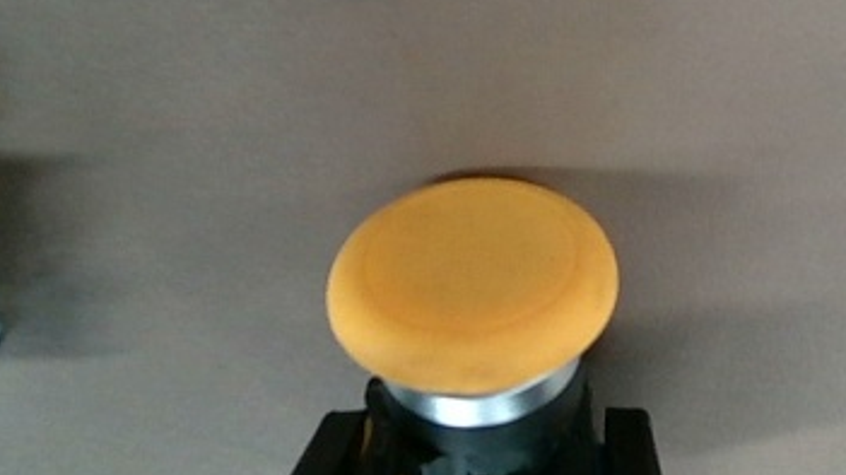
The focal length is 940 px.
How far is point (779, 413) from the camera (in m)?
0.165
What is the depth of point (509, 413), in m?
0.125
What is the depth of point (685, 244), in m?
0.147
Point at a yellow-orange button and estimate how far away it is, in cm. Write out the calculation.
Position in the image: (476, 285)
Edges: (329, 286), (615, 286)
Size in pixels = 615 - 329 = 286 px
True size: about 3.8 cm
Distance from the camera = focal length * true size / size in pixels = 940 * 3.8 / 286 = 12.5 cm
